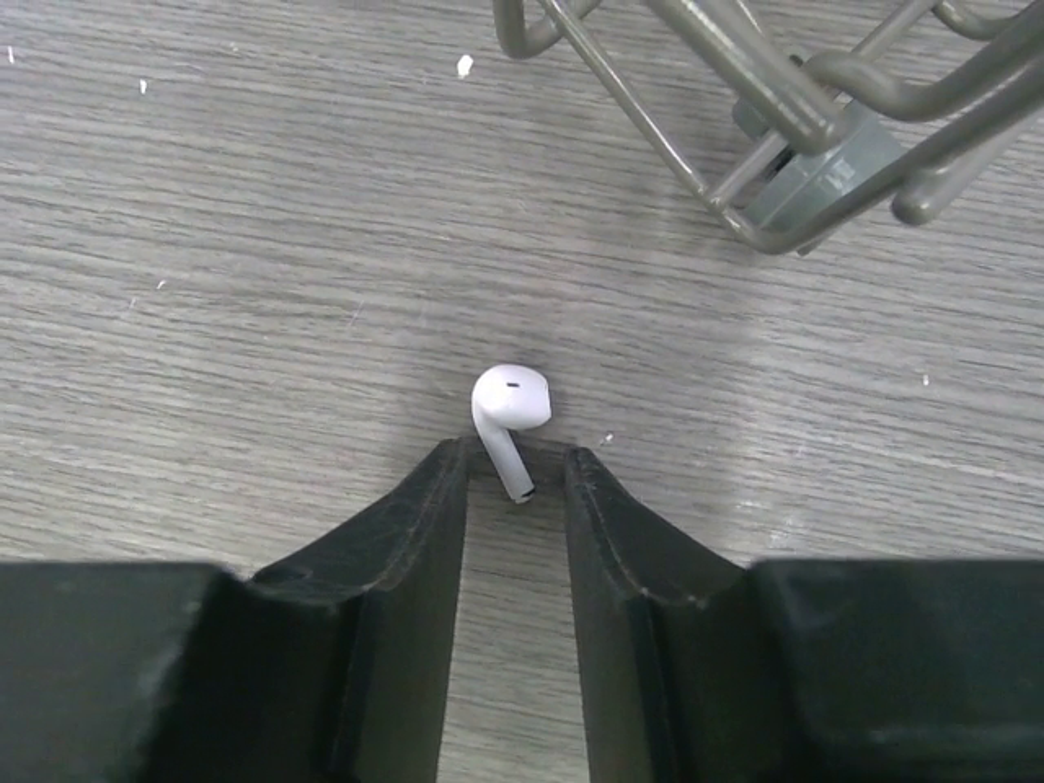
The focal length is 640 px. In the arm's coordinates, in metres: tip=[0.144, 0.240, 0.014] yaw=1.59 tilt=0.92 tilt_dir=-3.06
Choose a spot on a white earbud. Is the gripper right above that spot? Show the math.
White earbud: at (508, 400)
Spot straight below the gripper: (512, 467)
Gap right in the picture ≈ -0.001 m
Gap up in the picture ≈ 0.016 m
Picture right, in the arm's axes = (cos(yaw), sin(yaw)) = (cos(1.59), sin(1.59)) = (-0.019, 1.000)
Picture up, in the arm's axes = (-sin(yaw), cos(yaw)) = (-1.000, -0.019)
Move = gap right * picture right + gap up * picture up = -0.001 * (-0.019, 1.000) + 0.016 * (-1.000, -0.019) = (-0.016, -0.001) m
Goal = tip + move = (0.144, 0.240) + (-0.016, -0.001) = (0.128, 0.239) m
Length of the move = sqrt((-0.016)^2 + (-0.001)^2) = 0.016 m
Lined up (within 0.02 m)? 0.016 < 0.02, so yes
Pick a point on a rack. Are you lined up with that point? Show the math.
Rack: at (813, 176)
Spot straight below the gripper: (512, 467)
Gap right in the picture ≈ 0.056 m
Gap up in the picture ≈ 0.055 m
Picture right, in the arm's axes = (cos(yaw), sin(yaw)) = (cos(1.59), sin(1.59)) = (-0.019, 1.000)
Picture up, in the arm's axes = (-sin(yaw), cos(yaw)) = (-1.000, -0.019)
Move = gap right * picture right + gap up * picture up = 0.056 * (-0.019, 1.000) + 0.055 * (-1.000, -0.019) = (-0.056, 0.055) m
Goal = tip + move = (0.144, 0.240) + (-0.056, 0.055) = (0.088, 0.295) m
Length of the move = sqrt((-0.056)^2 + 0.055^2) = 0.078 m
Lined up (within 0.02 m)? 0.078 >= 0.02, so no
